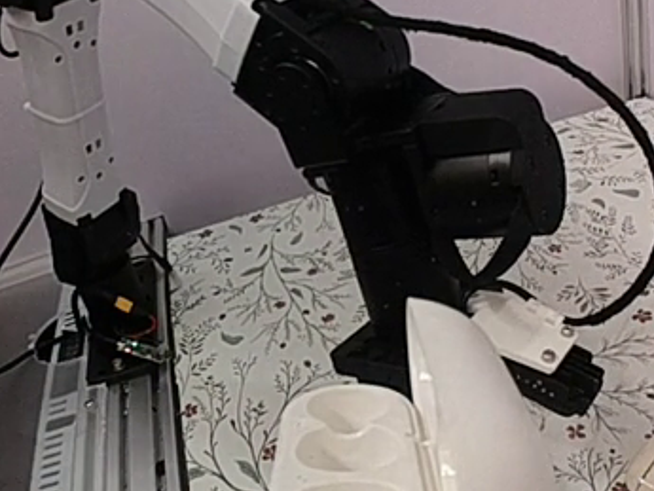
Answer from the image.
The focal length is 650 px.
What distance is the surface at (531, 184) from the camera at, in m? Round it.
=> About 0.28 meters.
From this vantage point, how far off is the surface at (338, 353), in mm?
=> Around 372 millimeters.
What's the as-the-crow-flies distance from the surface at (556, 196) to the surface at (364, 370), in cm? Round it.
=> 14 centimeters
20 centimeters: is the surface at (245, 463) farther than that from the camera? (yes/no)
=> Yes
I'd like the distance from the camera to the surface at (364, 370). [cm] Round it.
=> It's roughly 36 centimeters from the lens.
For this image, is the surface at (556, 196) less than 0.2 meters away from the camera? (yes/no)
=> No
